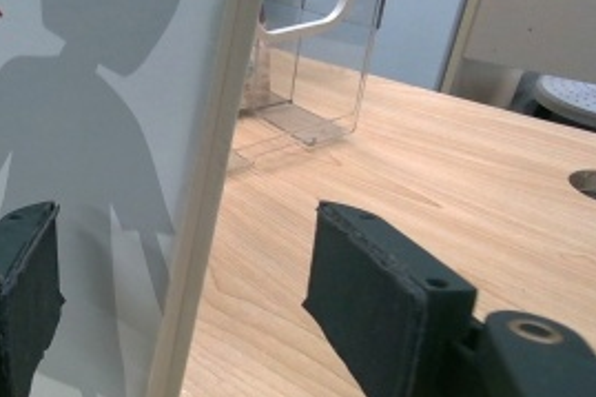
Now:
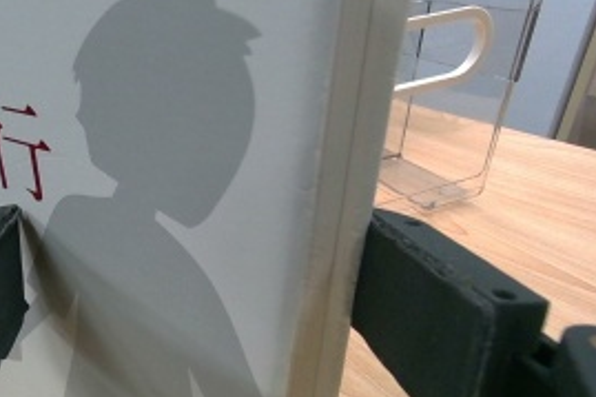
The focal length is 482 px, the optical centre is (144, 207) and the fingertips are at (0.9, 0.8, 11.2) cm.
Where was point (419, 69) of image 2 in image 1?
[301, 19]
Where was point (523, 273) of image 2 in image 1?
[384, 195]
